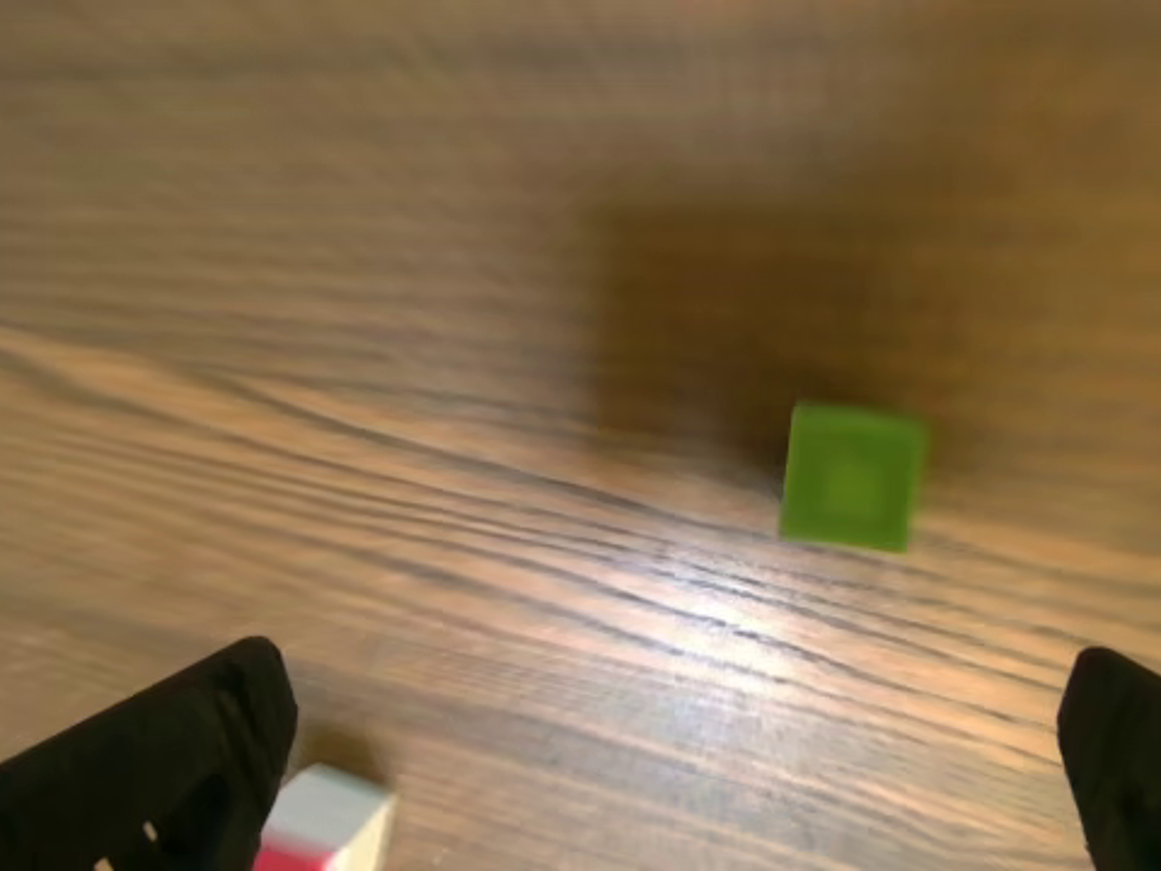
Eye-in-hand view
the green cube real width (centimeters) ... 3
